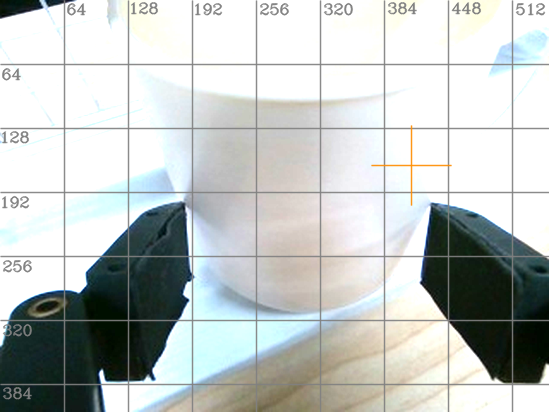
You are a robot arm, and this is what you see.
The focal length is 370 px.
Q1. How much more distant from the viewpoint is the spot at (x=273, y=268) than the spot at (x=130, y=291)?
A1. 1.0 in

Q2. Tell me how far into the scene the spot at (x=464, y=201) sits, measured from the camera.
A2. 6.0 in

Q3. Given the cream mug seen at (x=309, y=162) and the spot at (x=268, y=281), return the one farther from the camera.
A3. the spot at (x=268, y=281)

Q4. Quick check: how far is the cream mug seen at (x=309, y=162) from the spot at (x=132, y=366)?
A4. 2.0 in

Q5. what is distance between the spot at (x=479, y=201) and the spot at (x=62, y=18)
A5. 12.8 in

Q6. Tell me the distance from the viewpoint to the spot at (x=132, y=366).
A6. 2.7 in

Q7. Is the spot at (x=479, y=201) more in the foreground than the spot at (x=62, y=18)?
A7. yep

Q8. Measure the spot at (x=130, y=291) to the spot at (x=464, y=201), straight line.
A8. 5.4 in

